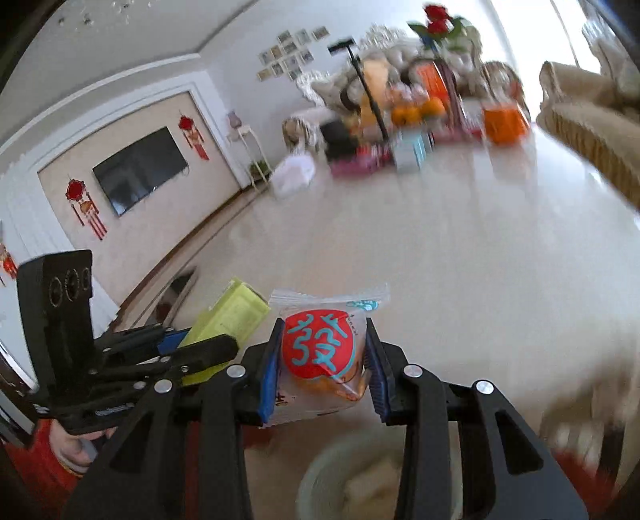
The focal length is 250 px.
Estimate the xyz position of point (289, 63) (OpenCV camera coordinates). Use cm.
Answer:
(-44.6, -254.4, 235.4)

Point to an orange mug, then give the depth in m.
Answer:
(503,120), 0.317 m

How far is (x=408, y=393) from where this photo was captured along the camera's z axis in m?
0.070

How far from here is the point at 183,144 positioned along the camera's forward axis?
105.59 inches

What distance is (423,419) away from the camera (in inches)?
2.15

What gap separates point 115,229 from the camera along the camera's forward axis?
2026mm

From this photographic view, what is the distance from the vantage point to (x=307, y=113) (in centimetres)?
160.6

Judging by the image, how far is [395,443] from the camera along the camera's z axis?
4.52 inches

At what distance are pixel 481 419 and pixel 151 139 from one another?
3560 mm

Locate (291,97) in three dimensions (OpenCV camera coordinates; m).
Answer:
(-0.437, -2.155, 2.684)

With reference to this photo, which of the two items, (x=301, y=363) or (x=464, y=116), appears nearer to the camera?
(x=301, y=363)

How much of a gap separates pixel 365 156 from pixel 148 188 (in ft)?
9.766

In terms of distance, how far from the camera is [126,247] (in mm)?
2160

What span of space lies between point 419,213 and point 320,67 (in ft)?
10.143

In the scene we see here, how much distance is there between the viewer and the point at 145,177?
228.4 cm

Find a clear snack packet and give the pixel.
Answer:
(320,347)

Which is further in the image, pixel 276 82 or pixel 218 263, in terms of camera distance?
pixel 276 82

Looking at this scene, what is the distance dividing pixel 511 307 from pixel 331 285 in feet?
0.522

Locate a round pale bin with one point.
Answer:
(359, 481)

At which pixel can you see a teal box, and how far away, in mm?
[411,150], 395 mm
